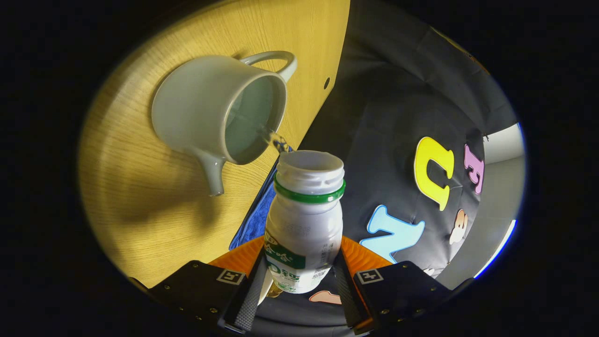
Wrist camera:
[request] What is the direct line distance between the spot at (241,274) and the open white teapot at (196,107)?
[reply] 4.1 inches.
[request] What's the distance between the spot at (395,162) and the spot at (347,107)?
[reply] 14.0 inches.
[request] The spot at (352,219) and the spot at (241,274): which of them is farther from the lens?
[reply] The spot at (352,219).
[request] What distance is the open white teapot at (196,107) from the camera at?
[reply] 2.1 inches.
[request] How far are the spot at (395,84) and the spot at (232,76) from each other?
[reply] 39.3 inches.
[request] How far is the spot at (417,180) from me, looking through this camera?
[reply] 18.8 inches.
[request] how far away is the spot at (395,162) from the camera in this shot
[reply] 20.2 inches.
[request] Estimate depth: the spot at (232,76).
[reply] 2.1 inches.
